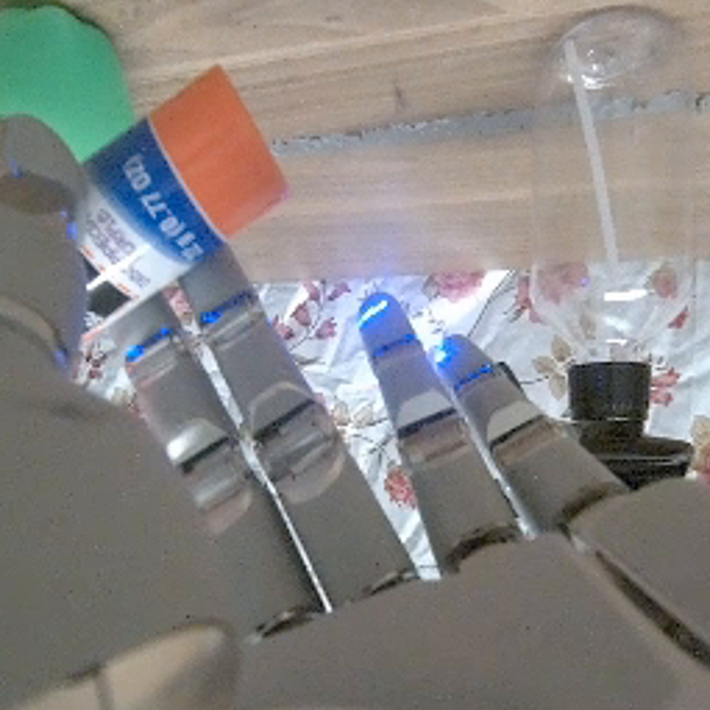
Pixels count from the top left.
deeper of the green ball at 45,73 and the orange cap at 201,123 = The green ball
